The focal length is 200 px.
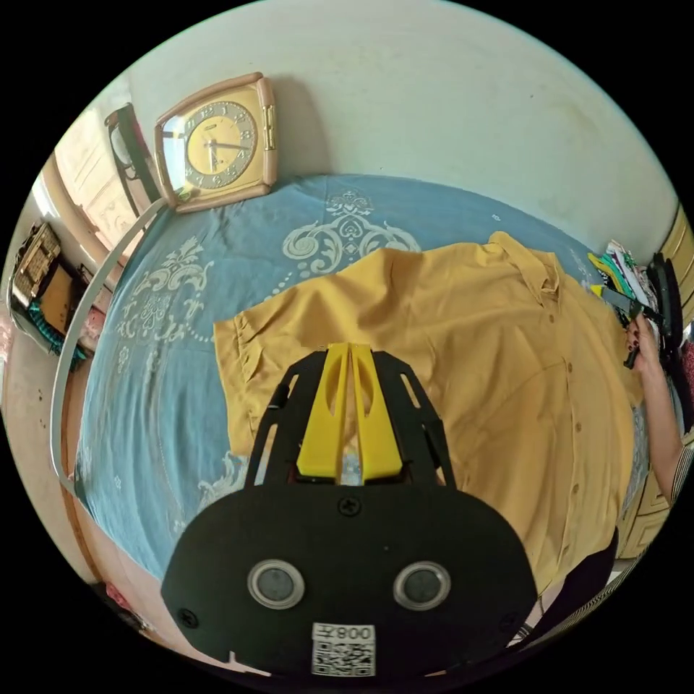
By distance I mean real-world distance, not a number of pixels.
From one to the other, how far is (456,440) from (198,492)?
0.360 meters

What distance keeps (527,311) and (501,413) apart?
0.207 m

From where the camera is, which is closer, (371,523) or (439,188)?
(371,523)

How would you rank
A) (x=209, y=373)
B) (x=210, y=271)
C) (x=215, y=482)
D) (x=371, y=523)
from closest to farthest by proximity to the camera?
(x=371, y=523), (x=215, y=482), (x=209, y=373), (x=210, y=271)

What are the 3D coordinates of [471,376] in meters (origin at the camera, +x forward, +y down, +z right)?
(0.241, 0.029, 0.161)

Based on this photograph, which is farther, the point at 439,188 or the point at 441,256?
the point at 439,188

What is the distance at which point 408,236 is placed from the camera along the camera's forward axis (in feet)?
1.182

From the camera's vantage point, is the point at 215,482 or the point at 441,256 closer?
the point at 215,482

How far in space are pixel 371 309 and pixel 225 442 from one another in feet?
0.893

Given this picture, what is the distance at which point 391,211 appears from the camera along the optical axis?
1.292ft

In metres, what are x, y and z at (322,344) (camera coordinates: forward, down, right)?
(0.268, -0.014, -0.038)

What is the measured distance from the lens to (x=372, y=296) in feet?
0.926

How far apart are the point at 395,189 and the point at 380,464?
0.620 metres

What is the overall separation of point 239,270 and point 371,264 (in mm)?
249

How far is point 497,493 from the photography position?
187 millimetres

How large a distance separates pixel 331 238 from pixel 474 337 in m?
0.315

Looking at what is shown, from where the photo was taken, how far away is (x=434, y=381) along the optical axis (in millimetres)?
240

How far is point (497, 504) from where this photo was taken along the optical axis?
0.180 m

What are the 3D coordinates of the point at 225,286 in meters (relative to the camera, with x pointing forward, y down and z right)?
(0.324, -0.127, -0.233)

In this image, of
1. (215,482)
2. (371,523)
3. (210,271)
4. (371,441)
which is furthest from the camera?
(210,271)

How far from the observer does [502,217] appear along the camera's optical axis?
0.413 m

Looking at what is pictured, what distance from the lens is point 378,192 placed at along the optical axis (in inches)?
16.83

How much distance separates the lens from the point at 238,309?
0.999 ft
